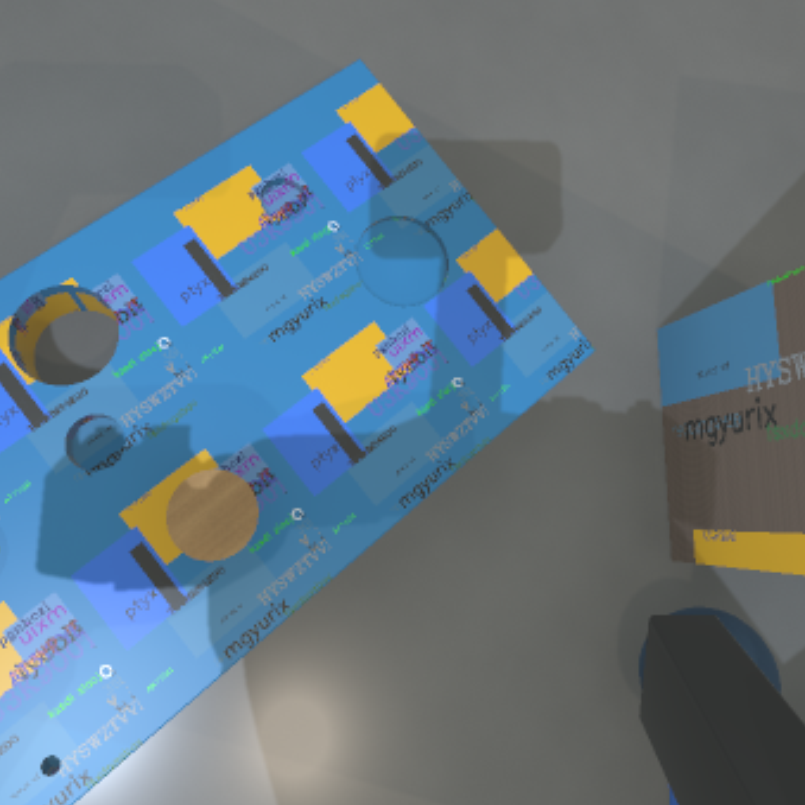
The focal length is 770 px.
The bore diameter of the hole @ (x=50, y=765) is 0.4 centimeters.
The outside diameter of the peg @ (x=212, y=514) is 2.2 centimeters.
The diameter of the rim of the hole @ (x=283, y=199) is 1.4 centimeters.
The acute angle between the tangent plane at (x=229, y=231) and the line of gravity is 90 degrees.
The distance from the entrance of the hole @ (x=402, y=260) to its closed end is 0.3 centimeters.
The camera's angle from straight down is 14 degrees.
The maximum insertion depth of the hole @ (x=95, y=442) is 0.9 centimeters.
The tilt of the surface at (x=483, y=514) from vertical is 90 degrees.
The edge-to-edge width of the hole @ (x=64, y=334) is 2.8 centimeters.
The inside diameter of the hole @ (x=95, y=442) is 1.5 centimeters.
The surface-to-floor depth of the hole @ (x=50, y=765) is 0.7 centimeters.
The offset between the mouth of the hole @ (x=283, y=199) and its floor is 0.4 centimeters.
